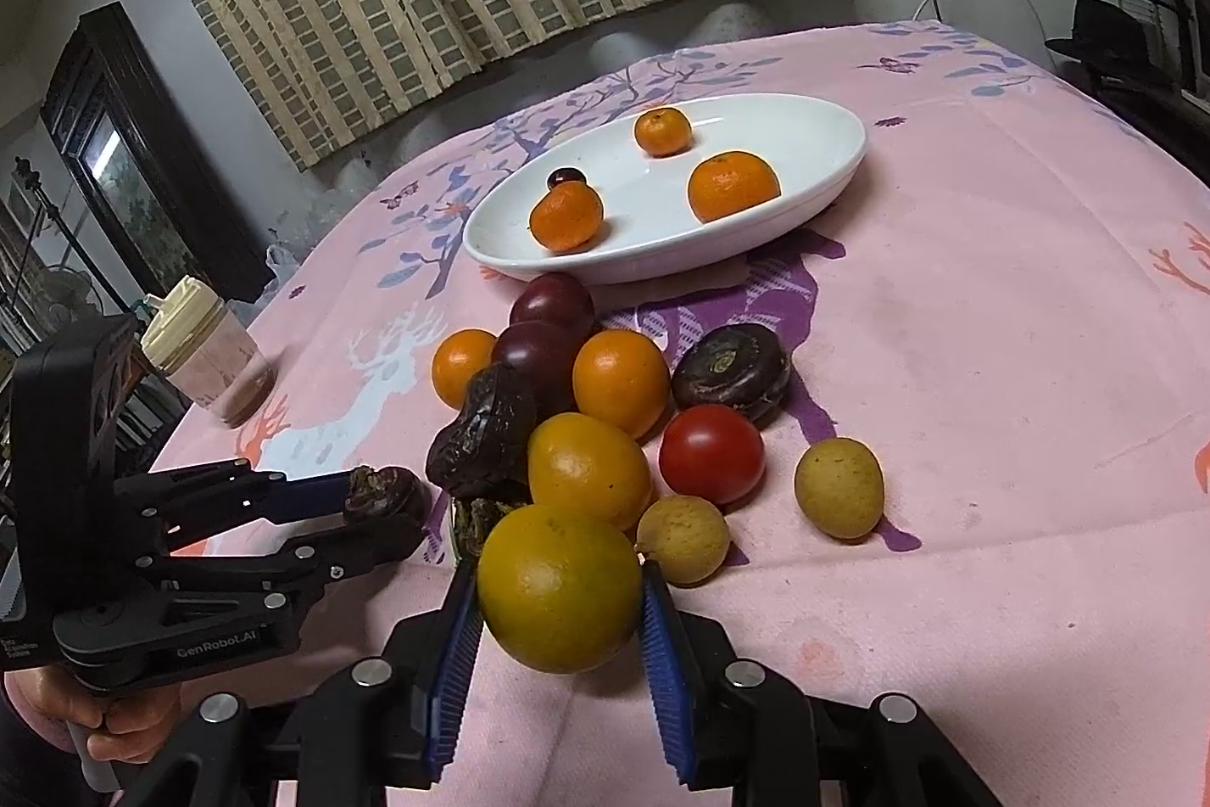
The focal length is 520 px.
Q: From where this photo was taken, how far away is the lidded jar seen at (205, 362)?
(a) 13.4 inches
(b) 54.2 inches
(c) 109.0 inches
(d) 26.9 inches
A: a
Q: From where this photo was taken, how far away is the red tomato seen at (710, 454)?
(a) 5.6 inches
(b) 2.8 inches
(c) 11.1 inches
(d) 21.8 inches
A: a
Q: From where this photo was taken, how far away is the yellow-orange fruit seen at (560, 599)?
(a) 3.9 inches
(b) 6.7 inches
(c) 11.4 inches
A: a
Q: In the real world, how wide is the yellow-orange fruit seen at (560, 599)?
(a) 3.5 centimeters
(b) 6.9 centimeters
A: a
